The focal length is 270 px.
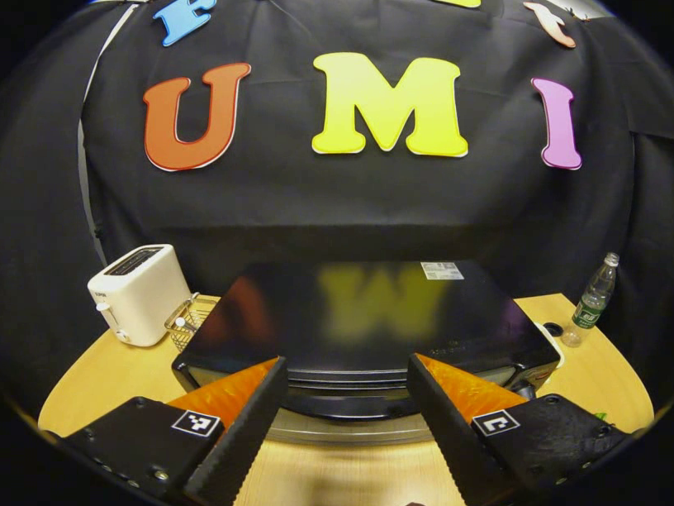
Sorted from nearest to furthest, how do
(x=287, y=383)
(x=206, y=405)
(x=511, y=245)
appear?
(x=206, y=405) → (x=287, y=383) → (x=511, y=245)

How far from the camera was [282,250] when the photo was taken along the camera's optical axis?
539mm

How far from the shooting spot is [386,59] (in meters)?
0.395

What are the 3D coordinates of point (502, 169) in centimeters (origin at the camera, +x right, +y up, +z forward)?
(34.8, 19.9, 45.2)

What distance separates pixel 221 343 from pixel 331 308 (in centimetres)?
10.1

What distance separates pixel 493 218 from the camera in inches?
19.47

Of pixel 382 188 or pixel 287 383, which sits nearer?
pixel 287 383

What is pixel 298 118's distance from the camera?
0.445m

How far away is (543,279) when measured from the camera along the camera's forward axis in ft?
1.798

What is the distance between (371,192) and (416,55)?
36.7 centimetres

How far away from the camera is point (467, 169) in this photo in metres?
0.459

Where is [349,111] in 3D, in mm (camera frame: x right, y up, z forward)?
(21, 306, 435)

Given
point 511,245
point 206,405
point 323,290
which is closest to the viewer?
point 206,405

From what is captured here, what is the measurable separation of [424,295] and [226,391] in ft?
0.655

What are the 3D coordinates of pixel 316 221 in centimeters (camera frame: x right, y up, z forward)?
(-4.0, 7.0, 51.2)

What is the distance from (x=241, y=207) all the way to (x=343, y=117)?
286 mm

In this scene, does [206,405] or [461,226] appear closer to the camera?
[206,405]

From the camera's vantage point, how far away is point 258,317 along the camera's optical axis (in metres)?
0.219

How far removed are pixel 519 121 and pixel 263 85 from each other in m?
0.557

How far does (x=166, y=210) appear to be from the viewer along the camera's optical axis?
20.49 inches

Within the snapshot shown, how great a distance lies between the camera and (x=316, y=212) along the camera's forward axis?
19.94 inches

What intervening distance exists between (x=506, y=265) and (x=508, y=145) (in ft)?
1.049
